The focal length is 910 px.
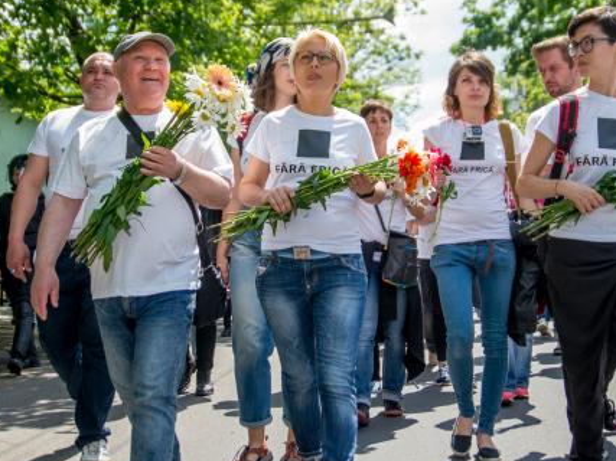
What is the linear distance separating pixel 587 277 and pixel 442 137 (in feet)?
4.67

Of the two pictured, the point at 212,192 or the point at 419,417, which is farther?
the point at 419,417

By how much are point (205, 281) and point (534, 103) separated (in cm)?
4317

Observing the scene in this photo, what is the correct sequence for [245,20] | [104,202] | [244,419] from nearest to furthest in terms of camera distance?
[104,202]
[244,419]
[245,20]

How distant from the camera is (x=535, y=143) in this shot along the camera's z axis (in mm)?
4132

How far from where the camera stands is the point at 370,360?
5803mm

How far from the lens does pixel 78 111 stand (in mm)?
4952

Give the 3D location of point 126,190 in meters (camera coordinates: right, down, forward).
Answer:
(-0.73, -0.16, 3.71)

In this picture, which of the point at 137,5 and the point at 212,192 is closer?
the point at 212,192

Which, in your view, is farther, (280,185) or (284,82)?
(284,82)

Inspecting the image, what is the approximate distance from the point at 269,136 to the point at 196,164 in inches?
13.6

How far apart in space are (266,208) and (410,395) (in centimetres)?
363

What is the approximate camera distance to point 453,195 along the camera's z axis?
179 inches

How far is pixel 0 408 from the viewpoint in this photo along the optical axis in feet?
22.7

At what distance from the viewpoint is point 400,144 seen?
4.09m

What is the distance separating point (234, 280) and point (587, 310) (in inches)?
72.5

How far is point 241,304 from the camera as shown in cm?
477

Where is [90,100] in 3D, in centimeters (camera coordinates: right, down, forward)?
(-120, -72, 509)

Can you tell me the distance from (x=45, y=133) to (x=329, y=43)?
5.56 feet

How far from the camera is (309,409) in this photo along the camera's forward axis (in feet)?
13.4

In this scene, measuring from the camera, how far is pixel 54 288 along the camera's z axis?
3900mm

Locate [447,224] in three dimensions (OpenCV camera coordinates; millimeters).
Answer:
(770, -36, 4956)

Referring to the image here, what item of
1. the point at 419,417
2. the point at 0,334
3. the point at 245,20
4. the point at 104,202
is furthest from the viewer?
the point at 245,20
